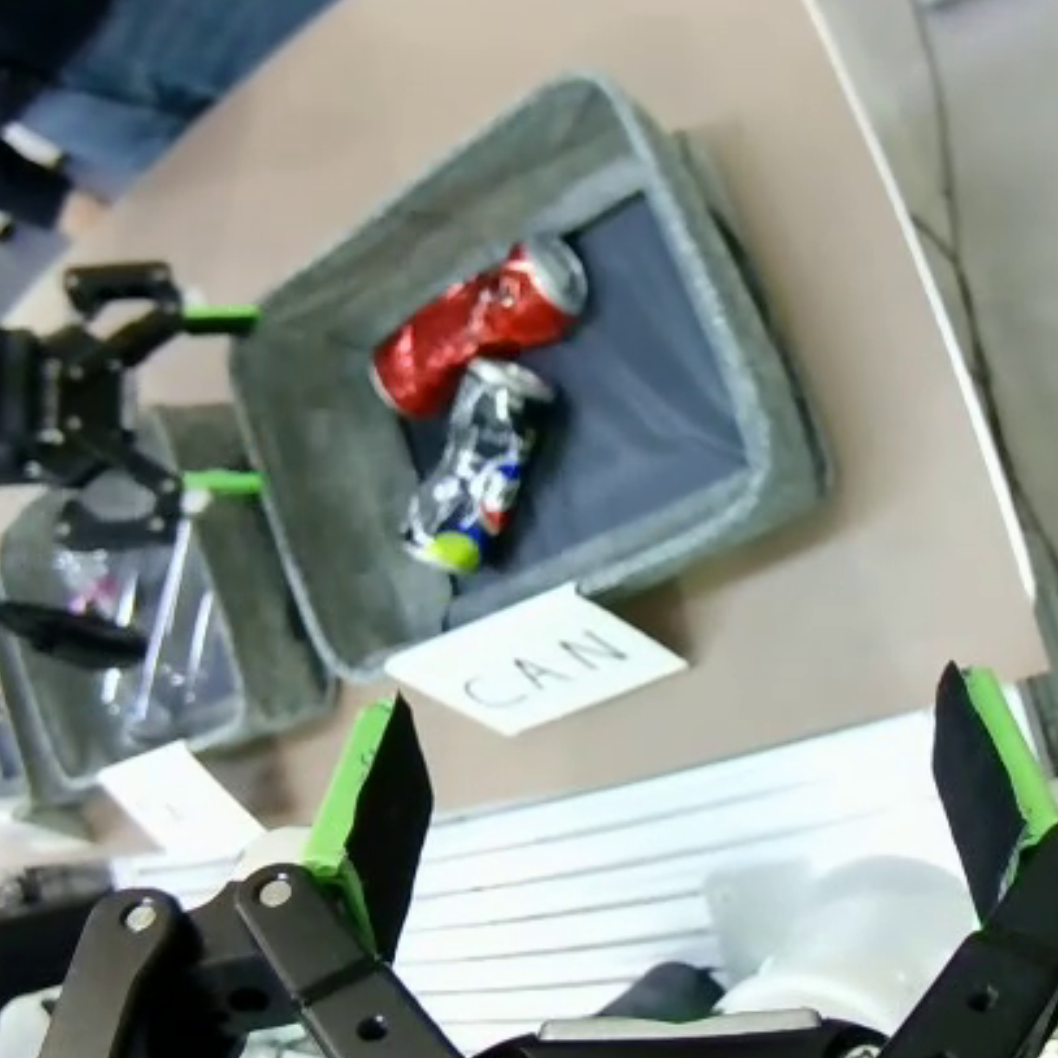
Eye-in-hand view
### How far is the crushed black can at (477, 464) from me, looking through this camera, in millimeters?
504 mm

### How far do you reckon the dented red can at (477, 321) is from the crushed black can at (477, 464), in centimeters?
7.9 cm

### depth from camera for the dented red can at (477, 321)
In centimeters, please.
50.9 cm

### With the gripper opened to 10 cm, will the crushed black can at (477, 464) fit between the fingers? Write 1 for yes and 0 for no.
1

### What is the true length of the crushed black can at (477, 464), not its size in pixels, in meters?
0.118 m

